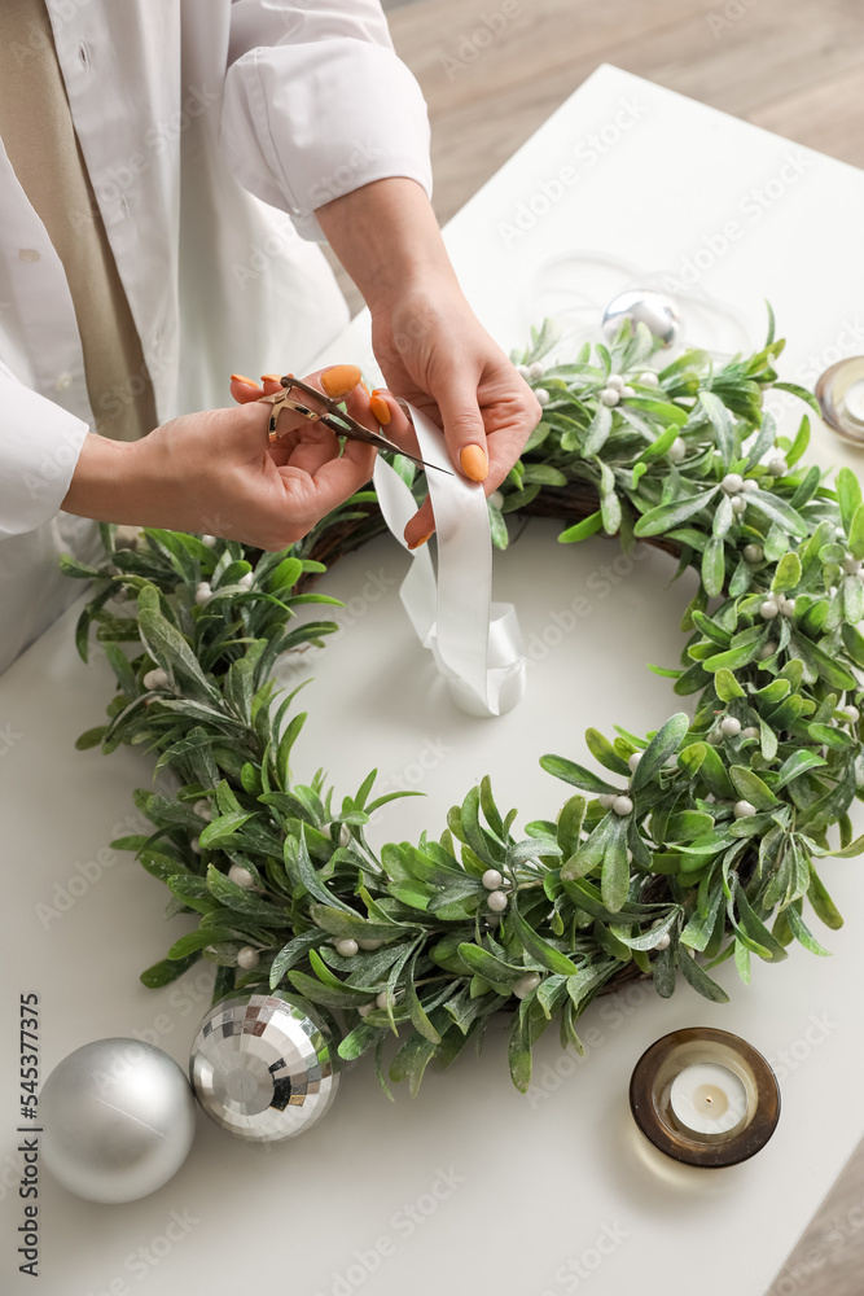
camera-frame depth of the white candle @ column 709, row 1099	854 millimeters.
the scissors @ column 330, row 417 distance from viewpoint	873 millimeters.
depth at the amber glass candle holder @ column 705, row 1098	854 millimeters.
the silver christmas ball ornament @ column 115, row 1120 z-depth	817 millimeters.
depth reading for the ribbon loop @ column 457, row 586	892 millimeters.
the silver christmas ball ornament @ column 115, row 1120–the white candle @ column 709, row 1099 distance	281 millimeters.
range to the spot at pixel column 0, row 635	998 millimeters.
